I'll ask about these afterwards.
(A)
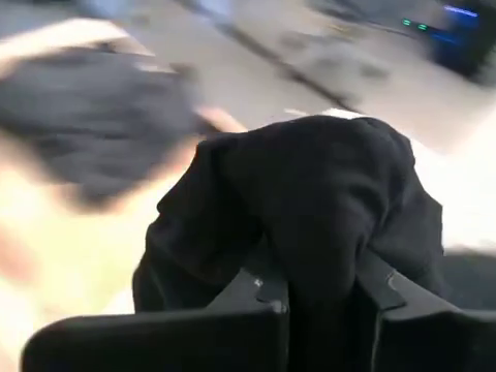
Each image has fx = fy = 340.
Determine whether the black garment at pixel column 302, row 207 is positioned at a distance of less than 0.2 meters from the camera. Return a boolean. True
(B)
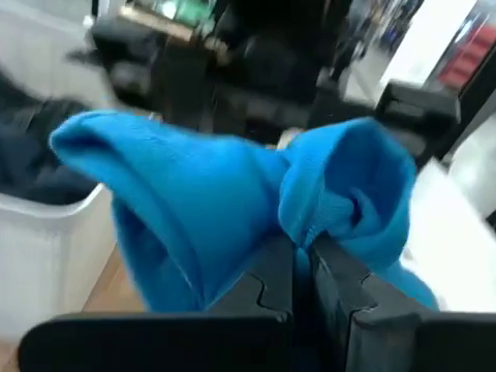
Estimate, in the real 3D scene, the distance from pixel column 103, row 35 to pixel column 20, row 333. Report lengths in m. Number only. 0.3
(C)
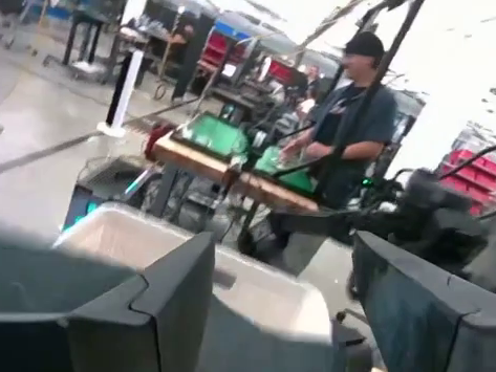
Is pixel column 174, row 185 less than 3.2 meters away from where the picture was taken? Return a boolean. True
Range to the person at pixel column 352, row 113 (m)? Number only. 1.5
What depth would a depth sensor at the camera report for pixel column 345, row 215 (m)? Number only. 0.5
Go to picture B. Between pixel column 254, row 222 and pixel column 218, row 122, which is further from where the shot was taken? pixel column 218, row 122
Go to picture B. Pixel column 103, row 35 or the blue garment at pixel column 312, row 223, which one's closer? blue garment at pixel column 312, row 223
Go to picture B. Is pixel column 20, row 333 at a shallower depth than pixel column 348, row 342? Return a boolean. False
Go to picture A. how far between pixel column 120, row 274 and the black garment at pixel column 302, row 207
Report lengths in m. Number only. 0.4
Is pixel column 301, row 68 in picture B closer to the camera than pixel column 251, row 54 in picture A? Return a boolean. True
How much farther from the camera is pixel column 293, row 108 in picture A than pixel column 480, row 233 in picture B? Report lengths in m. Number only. 1.7
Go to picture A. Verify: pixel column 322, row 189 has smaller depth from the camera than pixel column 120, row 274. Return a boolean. True
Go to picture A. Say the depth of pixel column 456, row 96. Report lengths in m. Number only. 2.3
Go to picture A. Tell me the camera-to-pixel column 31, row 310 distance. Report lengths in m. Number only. 0.4
